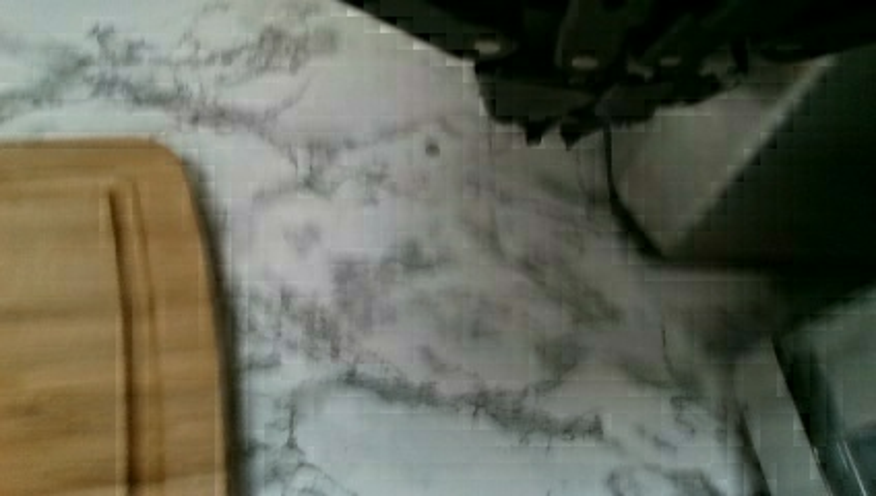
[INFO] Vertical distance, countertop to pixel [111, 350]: 0.02 m
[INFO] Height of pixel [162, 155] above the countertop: 0.02 m
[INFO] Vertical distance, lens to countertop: 0.21 m
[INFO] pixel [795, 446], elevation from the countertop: 0.05 m
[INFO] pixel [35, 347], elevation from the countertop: 0.02 m
